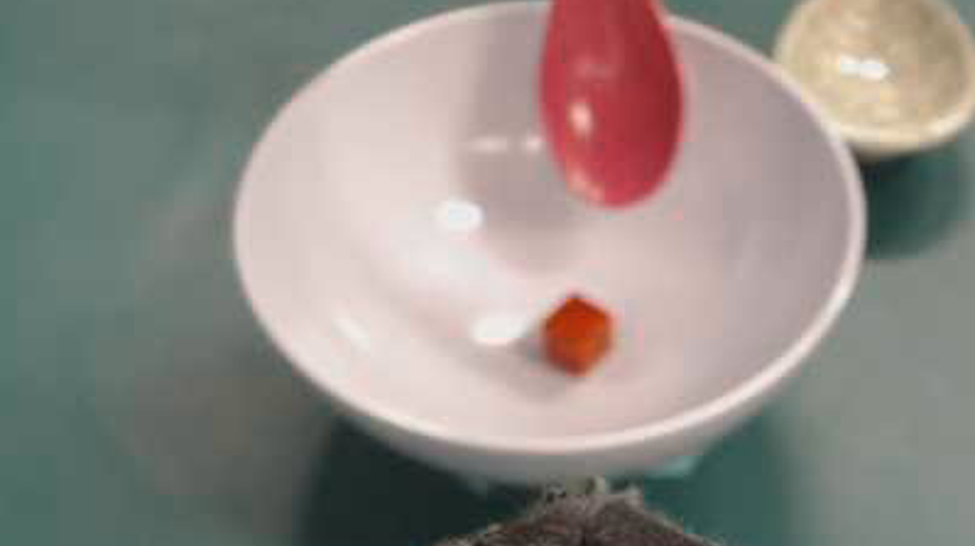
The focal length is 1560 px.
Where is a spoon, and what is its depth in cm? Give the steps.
Location: (608, 64)
Edges: (542, 56), (674, 56)
Size in the image = 674 - 542 = 132 px
Real size ≈ 2.3 cm
Depth = focal length · real size / size in the image = 1560 · 2.3 / 132 = 27.2 cm
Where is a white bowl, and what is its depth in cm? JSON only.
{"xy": [412, 236], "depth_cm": 26.0}
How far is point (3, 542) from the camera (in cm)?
24.6
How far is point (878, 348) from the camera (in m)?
0.270
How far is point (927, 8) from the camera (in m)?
0.295
